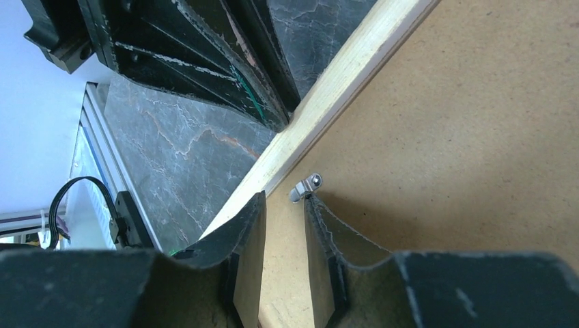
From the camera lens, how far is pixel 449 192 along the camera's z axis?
0.361 feet

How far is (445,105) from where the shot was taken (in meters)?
0.11

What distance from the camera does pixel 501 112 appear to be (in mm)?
99

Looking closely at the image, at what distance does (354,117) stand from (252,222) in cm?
6.9

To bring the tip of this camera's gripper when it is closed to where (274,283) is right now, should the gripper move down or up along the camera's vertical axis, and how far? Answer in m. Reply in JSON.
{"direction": "down", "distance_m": 0.055}

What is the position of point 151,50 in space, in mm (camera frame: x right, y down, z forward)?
(-55, -46, 119)

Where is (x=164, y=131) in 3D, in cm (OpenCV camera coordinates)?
(-12.0, -3.2, 28.5)

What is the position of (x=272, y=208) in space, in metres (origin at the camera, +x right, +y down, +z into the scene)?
(-0.009, 0.026, 0.175)

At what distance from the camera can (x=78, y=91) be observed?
45.8 centimetres

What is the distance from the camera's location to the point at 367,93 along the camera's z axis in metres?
0.13

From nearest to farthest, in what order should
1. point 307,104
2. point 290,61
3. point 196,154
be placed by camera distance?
point 307,104 → point 290,61 → point 196,154

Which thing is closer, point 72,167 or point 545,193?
point 545,193

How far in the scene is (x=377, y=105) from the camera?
0.13m

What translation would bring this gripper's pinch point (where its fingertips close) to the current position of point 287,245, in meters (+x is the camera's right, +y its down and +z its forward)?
(0.001, 0.029, 0.019)

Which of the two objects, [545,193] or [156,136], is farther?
[156,136]

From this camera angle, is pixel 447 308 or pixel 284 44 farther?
pixel 284 44

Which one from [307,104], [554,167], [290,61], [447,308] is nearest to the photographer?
[447,308]

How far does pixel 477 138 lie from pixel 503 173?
0.048 feet

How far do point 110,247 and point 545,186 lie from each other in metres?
0.46

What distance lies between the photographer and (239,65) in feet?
0.38

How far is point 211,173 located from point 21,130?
41.1cm

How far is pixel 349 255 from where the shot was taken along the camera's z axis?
0.237ft

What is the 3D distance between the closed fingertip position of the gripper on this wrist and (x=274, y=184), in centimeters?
2.0

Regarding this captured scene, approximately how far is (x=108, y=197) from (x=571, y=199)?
0.40 metres

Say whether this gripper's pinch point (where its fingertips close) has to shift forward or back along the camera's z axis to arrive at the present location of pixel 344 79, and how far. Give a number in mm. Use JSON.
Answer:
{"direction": "back", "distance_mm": 22}

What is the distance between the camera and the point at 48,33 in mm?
108

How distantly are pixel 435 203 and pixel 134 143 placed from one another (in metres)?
0.33
